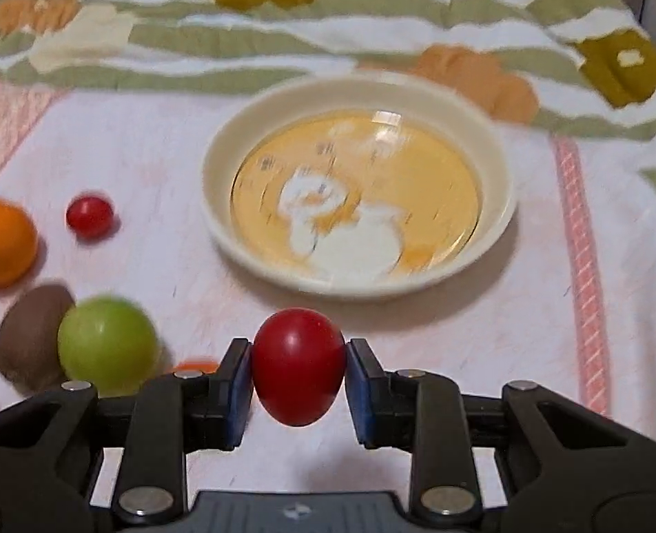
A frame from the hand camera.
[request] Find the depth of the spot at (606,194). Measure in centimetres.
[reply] Roughly 33.1cm.
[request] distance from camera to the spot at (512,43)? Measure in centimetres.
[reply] Roughly 74.9cm.
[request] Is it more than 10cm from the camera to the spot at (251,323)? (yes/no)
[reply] Yes.
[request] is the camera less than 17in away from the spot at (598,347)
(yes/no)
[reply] Yes.
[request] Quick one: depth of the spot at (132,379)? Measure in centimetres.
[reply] Roughly 23.9cm.
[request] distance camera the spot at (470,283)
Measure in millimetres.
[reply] Roughly 296mm.
